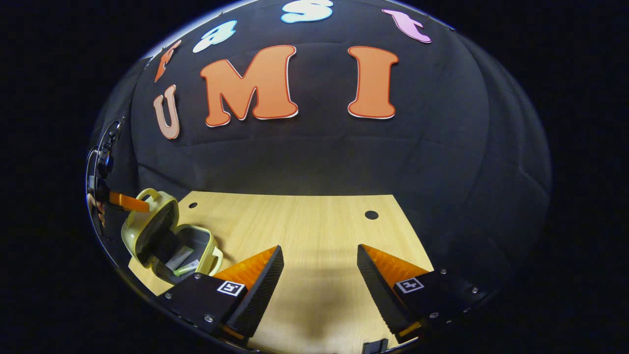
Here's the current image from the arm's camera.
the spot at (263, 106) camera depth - 43.6 centimeters.
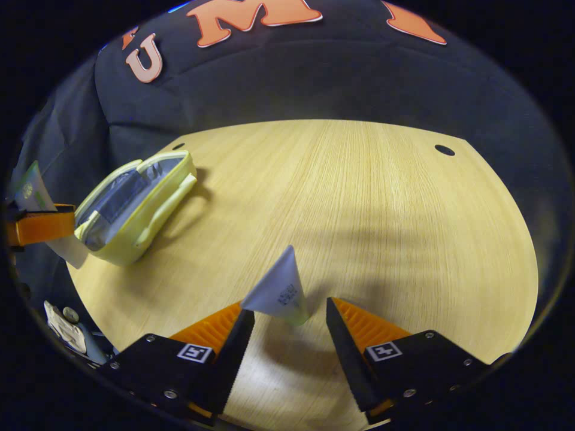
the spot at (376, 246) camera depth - 20.7 centimeters.
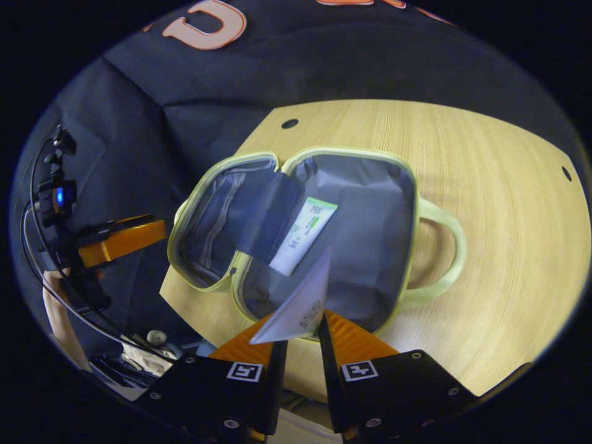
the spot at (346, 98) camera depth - 46.8 centimeters.
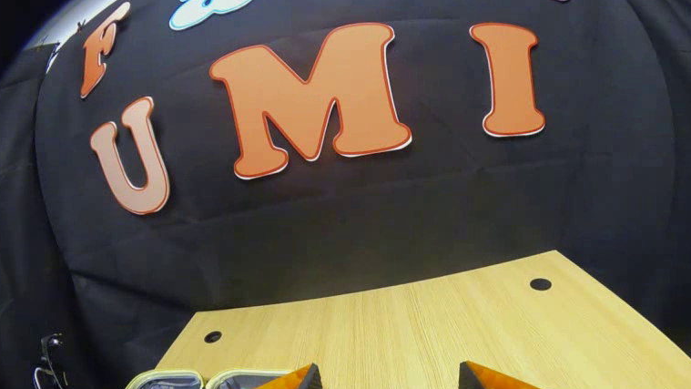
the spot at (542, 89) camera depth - 49.9 centimeters.
